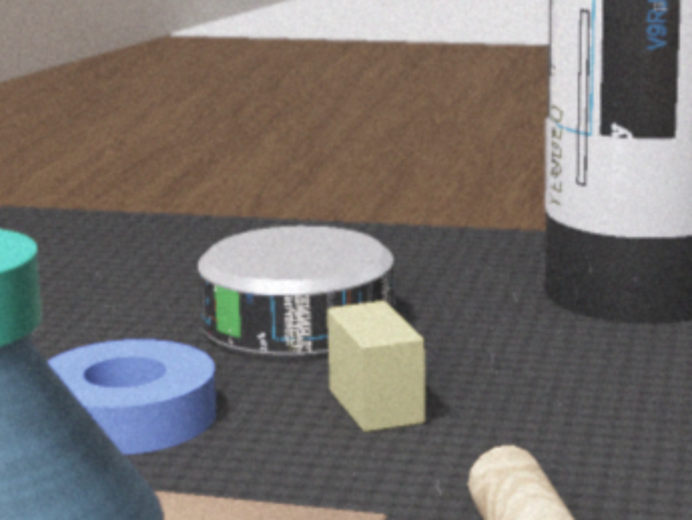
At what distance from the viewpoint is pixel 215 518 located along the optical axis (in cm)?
53.8

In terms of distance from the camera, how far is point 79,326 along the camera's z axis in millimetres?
770

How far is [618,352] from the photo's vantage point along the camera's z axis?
0.724m

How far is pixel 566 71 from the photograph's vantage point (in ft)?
2.438

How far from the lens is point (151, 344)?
0.693 metres

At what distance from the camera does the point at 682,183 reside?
73.6 cm

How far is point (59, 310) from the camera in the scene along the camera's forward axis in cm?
79.1

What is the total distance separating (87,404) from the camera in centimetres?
63.6

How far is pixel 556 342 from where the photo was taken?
2.417ft
